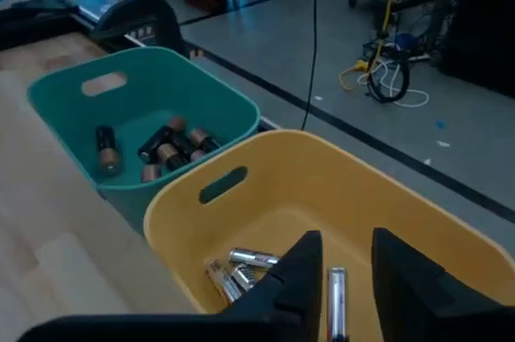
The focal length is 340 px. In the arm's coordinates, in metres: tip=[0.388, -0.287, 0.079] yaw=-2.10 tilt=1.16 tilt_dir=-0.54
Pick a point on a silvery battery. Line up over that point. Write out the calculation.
Silvery battery: pixel (336, 304)
Going straight down, the gripper lands at: (330, 330)
Offset right in the image ≈ 0.004 m
Offset up in the image ≈ 0.013 m
Image right, in the arm's axes = (cos(yaw), sin(yaw)) = (cos(-2.10), sin(-2.10)) = (-0.505, -0.863)
Image up, in the arm's axes = (-sin(yaw), cos(yaw)) = (0.863, -0.505)
Move = offset right · image right + offset up · image up = 0.004 · (-0.505, -0.863) + 0.013 · (0.863, -0.505) = (0.009, -0.010) m
Target = tip + move = (0.388, -0.287) + (0.009, -0.010) = (0.397, -0.297) m
Length of the move = √(0.009² + (-0.010)²) = 0.013 m
Lined up before the move (within 0.02 m)? 0.013 < 0.02, so yes
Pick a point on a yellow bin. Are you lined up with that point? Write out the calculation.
Yellow bin: pixel (388, 215)
Going straight down, the gripper lands at: (330, 330)
Offset right in the image ≈ 0.031 m
Offset up in the image ≈ 0.048 m
Image right, in the arm's axes = (cos(yaw), sin(yaw)) = (cos(-2.10), sin(-2.10)) = (-0.505, -0.863)
Image up, in the arm's axes = (-sin(yaw), cos(yaw)) = (0.863, -0.505)
Move = offset right · image right + offset up · image up = 0.031 · (-0.505, -0.863) + 0.048 · (0.863, -0.505) = (0.026, -0.051) m
Target = tip + move = (0.388, -0.287) + (0.026, -0.051) = (0.414, -0.338) m
Length of the move = √(0.026² + (-0.051)²) = 0.057 m
Lined up (within 0.02 m)? 0.057 ≥ 0.02, so no
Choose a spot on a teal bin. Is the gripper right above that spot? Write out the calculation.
Teal bin: pixel (130, 111)
Going straight down, the gripper lands at: (330, 330)
Offset right in the image ≈ -0.159 m
Offset up in the image ≈ 0.180 m
Image right, in the arm's axes = (cos(yaw), sin(yaw)) = (cos(-2.10), sin(-2.10)) = (-0.505, -0.863)
Image up, in the arm's axes = (-sin(yaw), cos(yaw)) = (0.863, -0.505)
Move = offset right · image right + offset up · image up = -0.159 · (-0.505, -0.863) + 0.180 · (0.863, -0.505) = (0.236, 0.046) m
Target = tip + move = (0.388, -0.287) + (0.236, 0.046) = (0.624, -0.241) m
Length of the move = √(0.236² + 0.046²) = 0.240 m
Lined up (within 0.02 m)? 0.240 ≥ 0.02, so no
